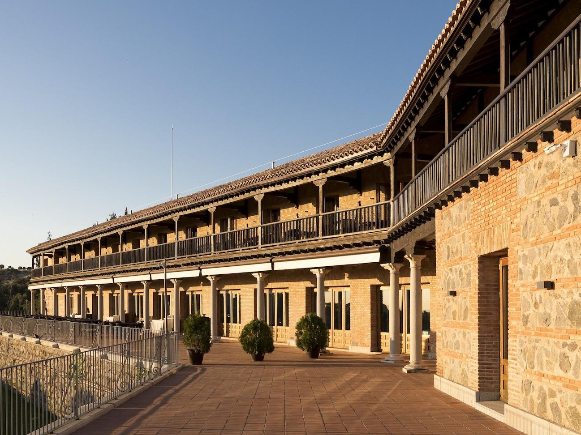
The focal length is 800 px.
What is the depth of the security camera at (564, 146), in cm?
848.4
